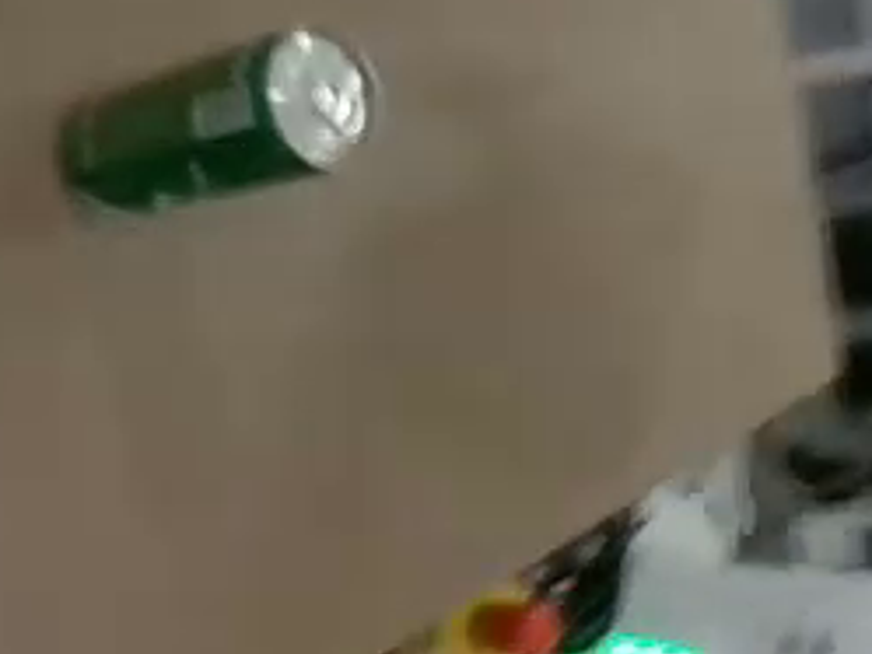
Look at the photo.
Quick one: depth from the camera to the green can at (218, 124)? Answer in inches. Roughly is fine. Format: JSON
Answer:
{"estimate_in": 16}
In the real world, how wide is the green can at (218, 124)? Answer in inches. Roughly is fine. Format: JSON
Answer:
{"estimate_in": 2}
